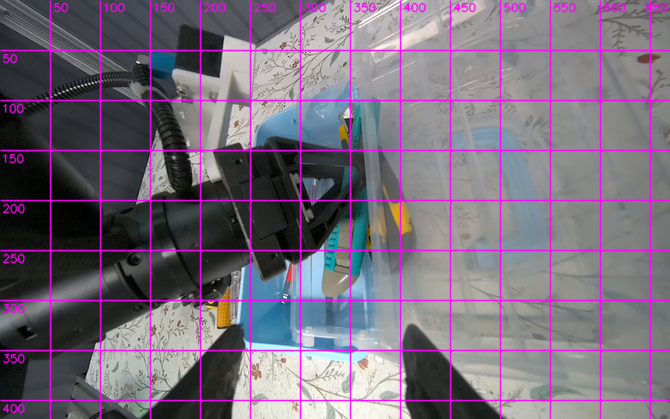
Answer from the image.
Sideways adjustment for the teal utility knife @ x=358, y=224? 3.1 centimeters to the right
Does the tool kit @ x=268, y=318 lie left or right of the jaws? left
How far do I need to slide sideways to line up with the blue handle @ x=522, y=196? 18.6 centimeters to the right
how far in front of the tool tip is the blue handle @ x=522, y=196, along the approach around 13.2 centimeters
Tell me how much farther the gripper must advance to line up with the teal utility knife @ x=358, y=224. around 10.2 centimeters
